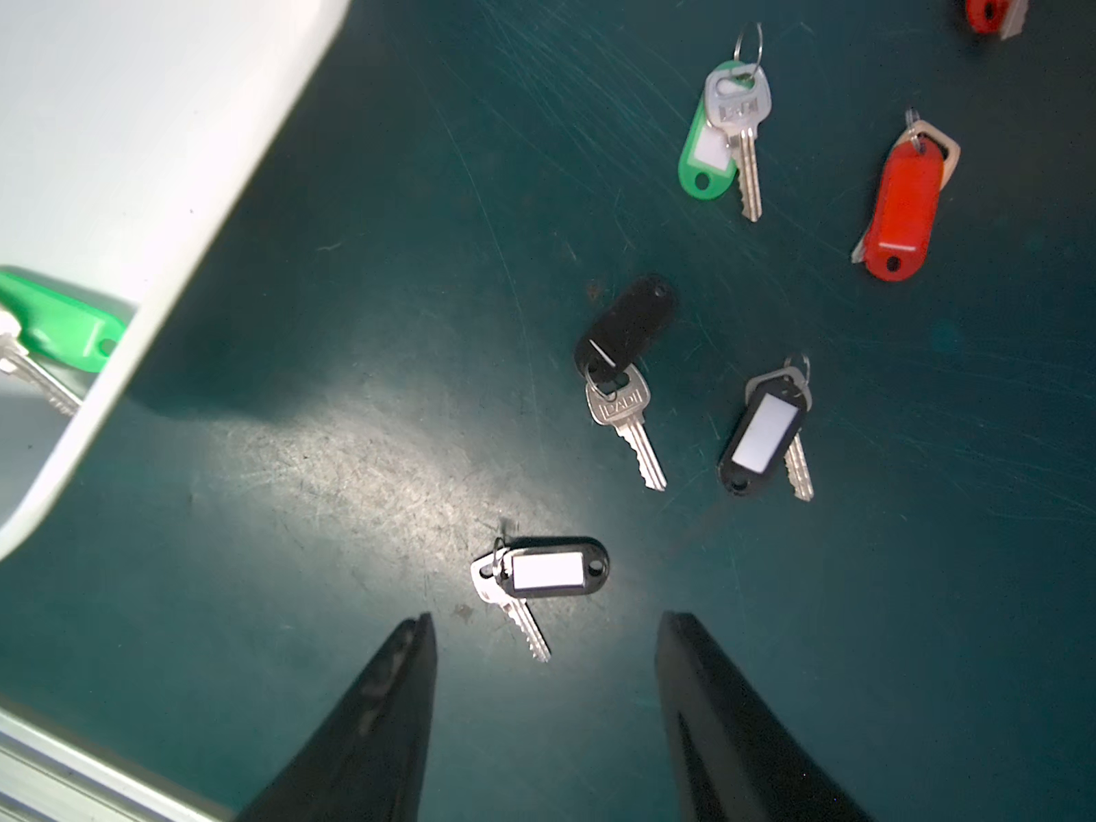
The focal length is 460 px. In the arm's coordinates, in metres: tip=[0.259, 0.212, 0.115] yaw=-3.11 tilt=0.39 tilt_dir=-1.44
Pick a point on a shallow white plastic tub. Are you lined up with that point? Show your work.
Shallow white plastic tub: at (59, 107)
Going straight down, the gripper lands at: (556, 508)
Gap right in the picture ~ -0.186 m
Gap up in the picture ~ 0.146 m
Picture right, in the arm's axes = (cos(yaw), sin(yaw)) = (cos(-3.11), sin(-3.11)) = (-1.000, -0.032)
Picture up, in the arm's axes = (-sin(yaw), cos(yaw)) = (0.032, -1.000)
Move = gap right * picture right + gap up * picture up = -0.186 * (-1.000, -0.032) + 0.146 * (0.032, -1.000) = (0.191, -0.140) m
Goal = tip + move = (0.259, 0.212) + (0.191, -0.140) = (0.450, 0.072) m
Distance to move = sqrt(0.191**2 + (-0.140)**2) = 0.237 m
Lined up (within 0.02 m)? 0.237 >= 0.02, so no
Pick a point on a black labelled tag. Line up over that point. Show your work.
Black labelled tag: at (549, 573)
Going straight down, the gripper lands at: (556, 508)
Gap right in the picture ~ -0.003 m
Gap up in the picture ~ -0.026 m
Picture right, in the arm's axes = (cos(yaw), sin(yaw)) = (cos(-3.11), sin(-3.11)) = (-1.000, -0.032)
Picture up, in the arm's axes = (-sin(yaw), cos(yaw)) = (0.032, -1.000)
Move = gap right * picture right + gap up * picture up = -0.003 * (-1.000, -0.032) + (-0.026) * (0.032, -1.000) = (0.002, 0.026) m
Goal = tip + move = (0.259, 0.212) + (0.002, 0.026) = (0.261, 0.238) m
Distance to move = sqrt(0.002**2 + 0.026**2) = 0.026 m
Lined up before the move (within 0.02 m)? 0.026 >= 0.02, so no
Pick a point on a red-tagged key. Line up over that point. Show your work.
Red-tagged key: at (905, 206)
Going straight down, the gripper lands at: (556, 508)
Gap right in the picture ~ 0.133 m
Gap up in the picture ~ 0.114 m
Picture right, in the arm's axes = (cos(yaw), sin(yaw)) = (cos(-3.11), sin(-3.11)) = (-1.000, -0.032)
Picture up, in the arm's axes = (-sin(yaw), cos(yaw)) = (0.032, -1.000)
Move = gap right * picture right + gap up * picture up = 0.133 * (-1.000, -0.032) + 0.114 * (0.032, -1.000) = (-0.129, -0.118) m
Goal = tip + move = (0.259, 0.212) + (-0.129, -0.118) = (0.130, 0.094) m
Distance to move = sqrt((-0.129)**2 + (-0.118)**2) = 0.175 m
Lined up before the move (within 0.02 m)? 0.175 >= 0.02, so no
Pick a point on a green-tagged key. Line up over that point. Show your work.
Green-tagged key: at (716, 140)
Going straight down, the gripper lands at: (556, 508)
Gap right in the picture ~ 0.061 m
Gap up in the picture ~ 0.140 m
Picture right, in the arm's axes = (cos(yaw), sin(yaw)) = (cos(-3.11), sin(-3.11)) = (-1.000, -0.032)
Picture up, in the arm's axes = (-sin(yaw), cos(yaw)) = (0.032, -1.000)
Move = gap right * picture right + gap up * picture up = 0.061 * (-1.000, -0.032) + 0.140 * (0.032, -1.000) = (-0.057, -0.142) m
Goal = tip + move = (0.259, 0.212) + (-0.057, -0.142) = (0.202, 0.070) m
Distance to move = sqrt((-0.057)**2 + (-0.142)**2) = 0.153 m
Lined up before the move (within 0.02 m)? 0.153 >= 0.02, so no
